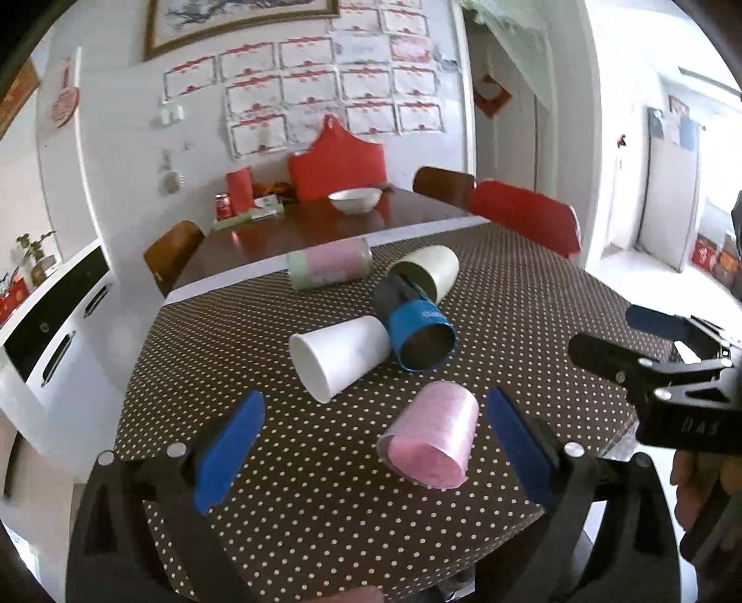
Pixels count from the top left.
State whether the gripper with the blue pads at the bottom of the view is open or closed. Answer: It is open
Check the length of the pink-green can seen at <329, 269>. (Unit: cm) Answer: 13.6
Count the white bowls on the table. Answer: There is one white bowl on the table.
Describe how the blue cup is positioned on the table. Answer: Lying on its side
